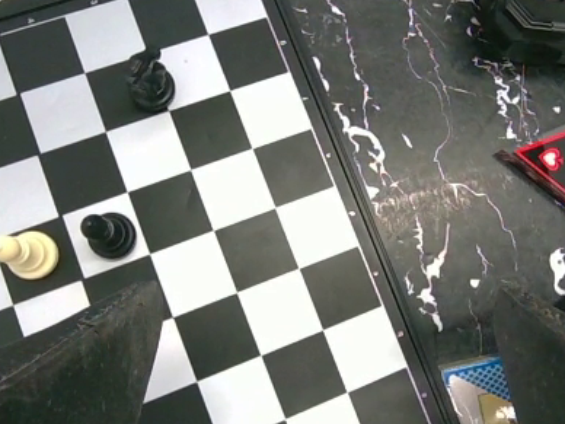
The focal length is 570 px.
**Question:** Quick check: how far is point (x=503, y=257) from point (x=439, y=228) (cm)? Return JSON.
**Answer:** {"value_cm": 4.4}

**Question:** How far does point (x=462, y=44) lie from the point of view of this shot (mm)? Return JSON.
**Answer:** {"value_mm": 359}

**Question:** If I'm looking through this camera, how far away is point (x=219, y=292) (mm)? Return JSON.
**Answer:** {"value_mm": 307}

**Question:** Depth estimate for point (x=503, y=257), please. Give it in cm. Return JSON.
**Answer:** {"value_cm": 33.7}

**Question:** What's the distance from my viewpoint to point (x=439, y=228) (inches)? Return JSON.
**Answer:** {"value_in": 13.3}

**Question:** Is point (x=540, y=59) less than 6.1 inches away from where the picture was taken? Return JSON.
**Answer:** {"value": false}

